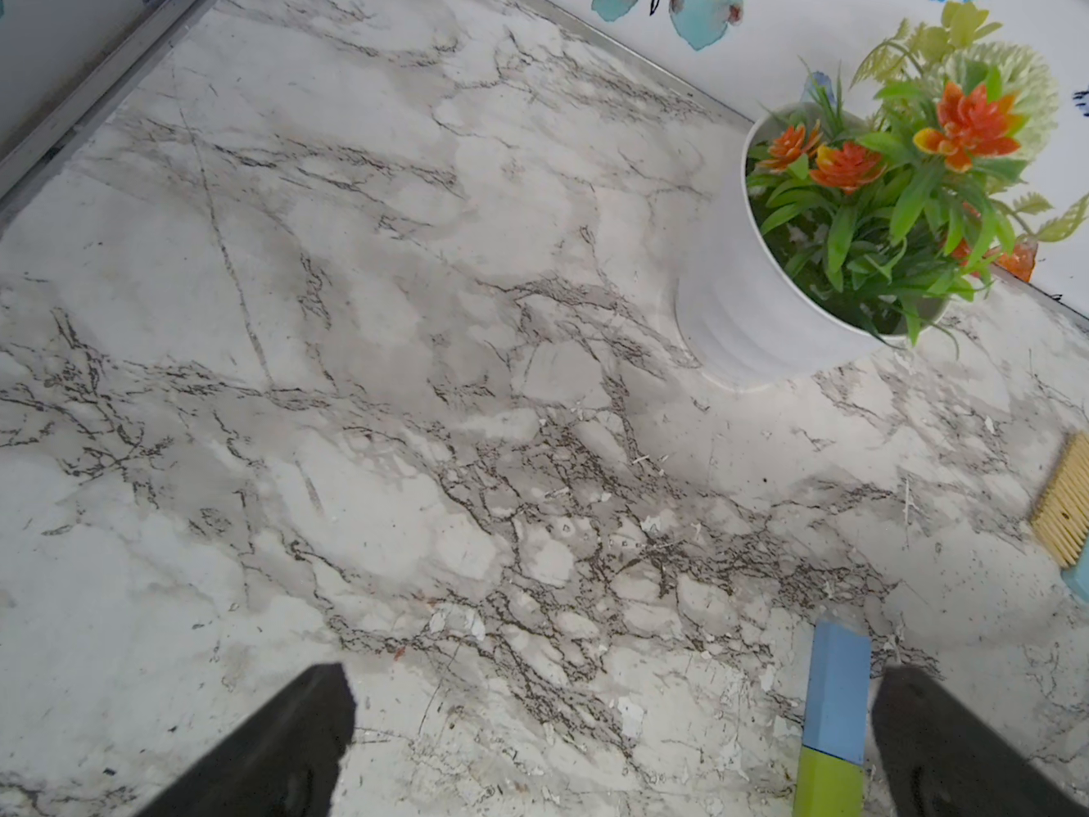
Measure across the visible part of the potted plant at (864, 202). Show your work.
True size ≈ 12.0 cm
Endpoints: (796, 104), (940, 311)
Apparent size = √((940 - 796)² + (311 - 104)²) = 252 px
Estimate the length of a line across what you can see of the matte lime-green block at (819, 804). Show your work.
True size ≈ 3.4 cm
Endpoints: (794, 802), (861, 808)
Apparent size = √((861 - 794)² + (808 - 802)²) = 67 px
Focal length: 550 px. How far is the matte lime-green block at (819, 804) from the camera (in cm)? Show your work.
Distance = focal length × true size / apparent size = 550 × 3.4 / 67 = 27.9 cm
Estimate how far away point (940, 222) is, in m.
0.20
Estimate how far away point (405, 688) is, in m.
0.25
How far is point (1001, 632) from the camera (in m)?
0.37
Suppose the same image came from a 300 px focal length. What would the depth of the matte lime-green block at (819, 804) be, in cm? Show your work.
Distance = focal length × true size / apparent size = 300 × 3.4 / 67 = 15.2 cm
